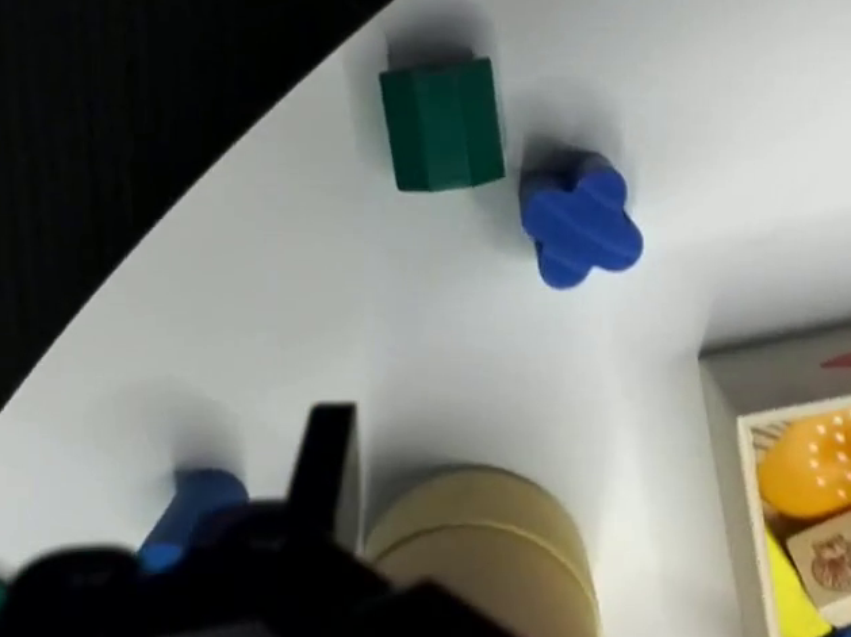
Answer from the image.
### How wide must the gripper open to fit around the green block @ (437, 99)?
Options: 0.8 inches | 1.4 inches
1.4 inches

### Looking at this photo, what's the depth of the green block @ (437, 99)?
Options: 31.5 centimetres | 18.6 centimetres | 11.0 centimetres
31.5 centimetres

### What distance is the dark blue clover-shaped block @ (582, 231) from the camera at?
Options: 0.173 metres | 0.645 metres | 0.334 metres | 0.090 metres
0.334 metres

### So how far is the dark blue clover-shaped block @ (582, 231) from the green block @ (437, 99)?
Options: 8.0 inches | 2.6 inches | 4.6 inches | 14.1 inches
2.6 inches

